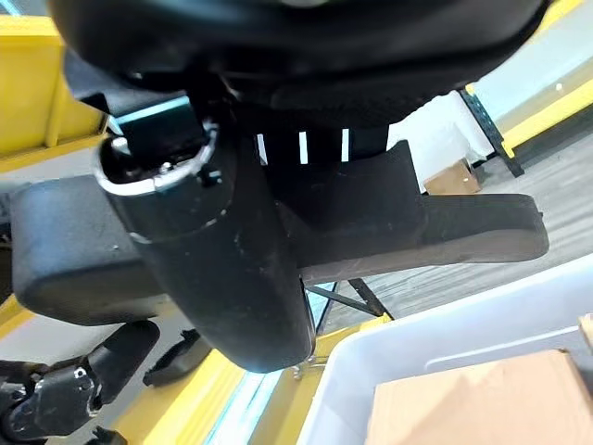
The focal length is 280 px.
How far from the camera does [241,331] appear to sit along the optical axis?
7.3cm

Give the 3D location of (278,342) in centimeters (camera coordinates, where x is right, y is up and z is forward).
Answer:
(-0.5, -3.1, 7.7)

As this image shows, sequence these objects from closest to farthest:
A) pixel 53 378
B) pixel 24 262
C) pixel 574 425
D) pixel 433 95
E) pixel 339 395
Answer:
1. pixel 433 95
2. pixel 24 262
3. pixel 53 378
4. pixel 574 425
5. pixel 339 395

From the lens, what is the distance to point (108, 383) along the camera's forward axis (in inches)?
5.08

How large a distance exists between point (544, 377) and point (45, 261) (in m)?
0.503

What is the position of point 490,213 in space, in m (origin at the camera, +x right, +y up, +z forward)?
(0.071, 0.006, 0.102)

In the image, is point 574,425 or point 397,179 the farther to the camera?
point 574,425

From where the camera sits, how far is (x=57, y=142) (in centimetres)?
70.2

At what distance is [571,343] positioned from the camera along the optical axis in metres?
0.339

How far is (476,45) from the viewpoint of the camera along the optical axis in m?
0.045

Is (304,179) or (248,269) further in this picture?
(304,179)

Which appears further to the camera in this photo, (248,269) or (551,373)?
(551,373)

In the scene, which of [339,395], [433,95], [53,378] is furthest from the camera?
[339,395]

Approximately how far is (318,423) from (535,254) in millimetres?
419

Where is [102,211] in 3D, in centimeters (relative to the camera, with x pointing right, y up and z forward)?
(-6.0, 0.6, 8.7)

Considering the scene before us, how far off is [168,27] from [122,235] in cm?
6.4

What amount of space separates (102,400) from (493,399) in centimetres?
45.7

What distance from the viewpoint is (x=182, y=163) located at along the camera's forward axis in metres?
0.053

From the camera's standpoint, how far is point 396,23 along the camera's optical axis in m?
0.041

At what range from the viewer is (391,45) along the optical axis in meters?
0.044

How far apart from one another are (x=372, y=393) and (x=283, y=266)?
0.545 meters

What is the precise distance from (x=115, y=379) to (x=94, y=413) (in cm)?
1.5

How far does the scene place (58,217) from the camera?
0.288 ft
